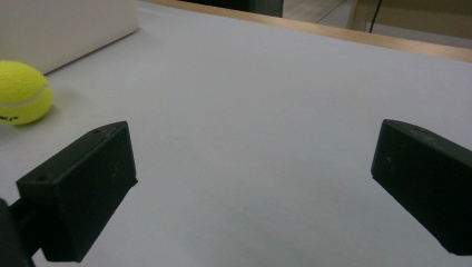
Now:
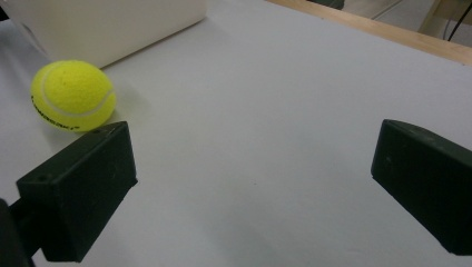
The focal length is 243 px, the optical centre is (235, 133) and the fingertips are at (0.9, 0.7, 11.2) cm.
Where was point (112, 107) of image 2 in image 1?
[50, 101]
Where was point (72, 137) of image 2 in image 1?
[12, 129]
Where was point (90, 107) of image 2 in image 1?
[27, 97]
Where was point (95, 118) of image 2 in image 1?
[32, 108]
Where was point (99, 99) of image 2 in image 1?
[35, 91]
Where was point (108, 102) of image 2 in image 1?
[45, 95]
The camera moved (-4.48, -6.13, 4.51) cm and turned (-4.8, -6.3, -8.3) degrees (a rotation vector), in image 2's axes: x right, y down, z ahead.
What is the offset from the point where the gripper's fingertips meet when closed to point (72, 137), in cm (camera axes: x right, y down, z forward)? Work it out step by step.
Match in image 1: (12, 129)
Lens distortion: small
With the camera's turn undone = (12, 129) rotated by (4.8, 6.3, 8.3) degrees = (59, 82)
Disparity in y = 82 - 137 = -55 px
Pixels from centre = 82 - 133 = -51 px
Depth = (focal length * move down - pixels from centre * move ahead) / disparity = (243 * (-6.13) - (-51) * 4.51) / (-55) = (-1489.59 - (-230.01)) / (-55) = -1259.58 / (-55) = 22.9 cm
Right of the camera = (x - centre x) * depth / focal length = (72 - 235) * 22.9 / 243 = -15.4 cm
Down from the camera = (y - centre y) * depth / focal length = (137 - 133) * 22.9 / 243 = 0.4 cm
From the fingertips = (right, down, depth) - fingertips = (-15.4, 0.4, 22.9) - (0.9, 0.7, 11.2) = (-16.3, -0.3, 11.7) cm
If I closed now, would that point be between the fingertips? no
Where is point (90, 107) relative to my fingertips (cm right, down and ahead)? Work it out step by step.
Match in image 1: (27, 97)
Lens distortion: small
With the camera's turn undone = (27, 97) rotated by (4.8, 6.3, 8.3) degrees = (74, 54)
Disparity in y = 54 - 107 = -53 px
Pixels from centre = 54 - 133 = -79 px
Depth = (focal length * move down - pixels from centre * move ahead) / disparity = (243 * (-6.13) - (-79) * 4.51) / (-53) = (-1489.59 - (-356.29)) / (-53) = -1133.3 / (-53) = 21.4 cm
Right of the camera = (x - centre x) * depth / focal length = (90 - 235) * 21.4 / 243 = -12.8 cm
Down from the camera = (y - centre y) * depth / focal length = (107 - 133) * 21.4 / 243 = -2.3 cm
From the fingertips = (right, down, depth) - fingertips = (-12.8, -2.3, 21.4) - (0.9, 0.7, 11.2) = (-13.7, -3.0, 10.2) cm
If I closed now, would that point be between the fingertips? no
